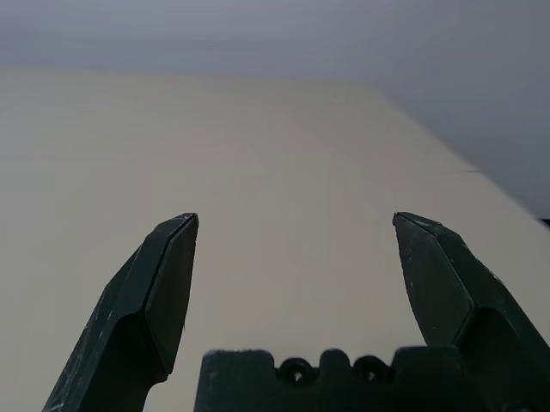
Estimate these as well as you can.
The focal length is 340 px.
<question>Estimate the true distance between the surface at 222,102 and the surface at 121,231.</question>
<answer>It's about 42.7 cm.</answer>
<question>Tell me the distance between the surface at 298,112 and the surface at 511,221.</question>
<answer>Around 40.3 cm, point to point.</answer>
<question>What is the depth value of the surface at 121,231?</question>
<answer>Estimated at 30.4 cm.</answer>
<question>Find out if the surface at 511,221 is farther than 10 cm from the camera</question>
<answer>Yes</answer>
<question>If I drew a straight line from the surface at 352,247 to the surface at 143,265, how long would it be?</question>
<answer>I'd say 23.2 cm.</answer>
